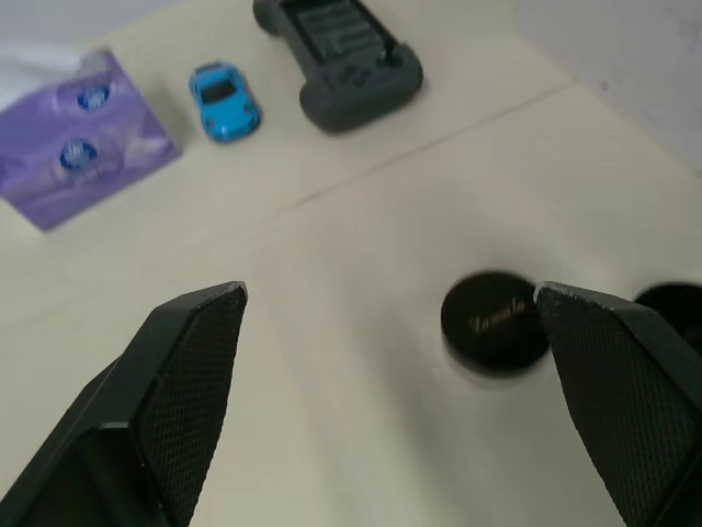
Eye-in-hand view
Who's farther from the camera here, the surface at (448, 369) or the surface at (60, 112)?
surface at (60, 112)
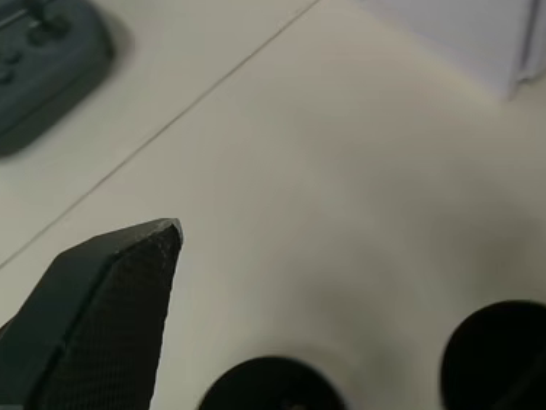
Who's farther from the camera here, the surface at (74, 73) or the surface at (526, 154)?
surface at (74, 73)
